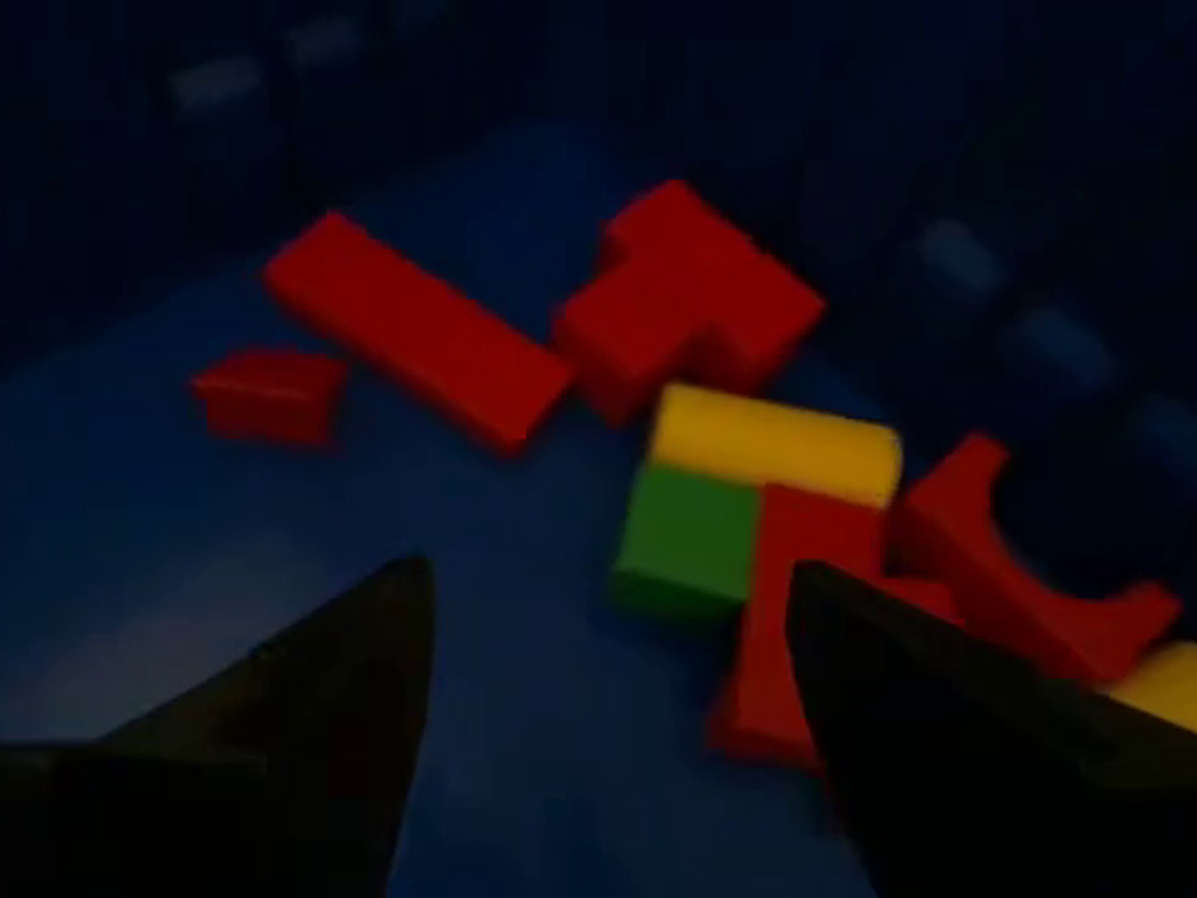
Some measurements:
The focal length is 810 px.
Q: Is a small leftward camera yaw a good way to centre the long red block near (816, 527)?
A. no
B. yes
A: A
Q: Suppose the image were accidentally flipped horizontally. Would the long red block near (816, 527) then show up to the left or right of the flat-faced red plastic block near (462, 360)?
A. left
B. right
A: A
Q: Suppose the flat-faced red plastic block near (462, 360) stays put and the green block near (684, 564) gets nudged toward it. Seen from the camera, does the green block near (684, 564) slide right or left?
A. right
B. left
A: B
Q: A curtain is raised over the photo from its bottom edge. Which of the green block near (684, 564) or the flat-faced red plastic block near (462, 360) gets covered first?
A. the flat-faced red plastic block
B. the green block
A: B
